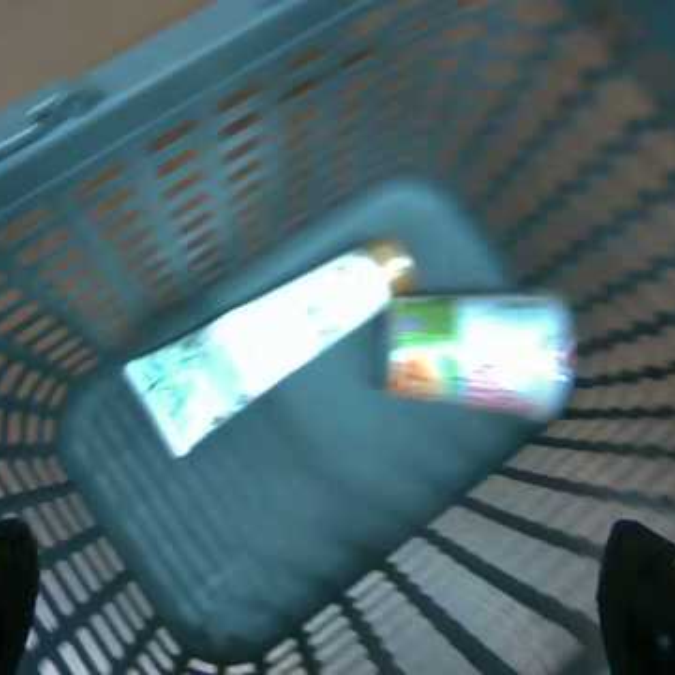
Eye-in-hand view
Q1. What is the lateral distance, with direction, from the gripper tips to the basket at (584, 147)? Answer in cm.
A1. 15.6 cm right.

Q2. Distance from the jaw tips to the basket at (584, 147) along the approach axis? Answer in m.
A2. Roughly 0.288 m.

